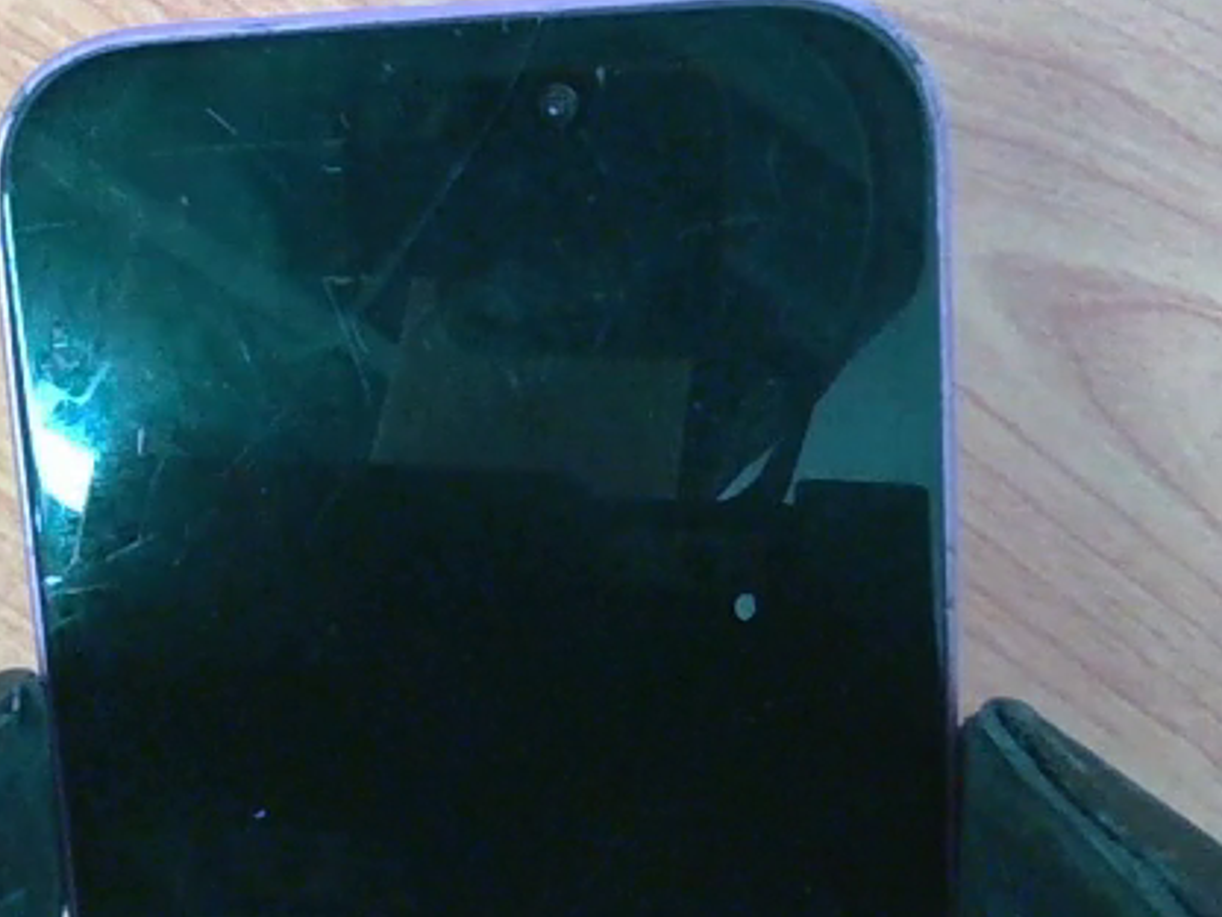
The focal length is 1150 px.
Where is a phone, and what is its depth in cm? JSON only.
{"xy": [483, 362], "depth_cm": 8.3}
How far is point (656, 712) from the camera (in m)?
0.085
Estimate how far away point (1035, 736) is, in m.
0.083
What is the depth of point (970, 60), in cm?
15.5
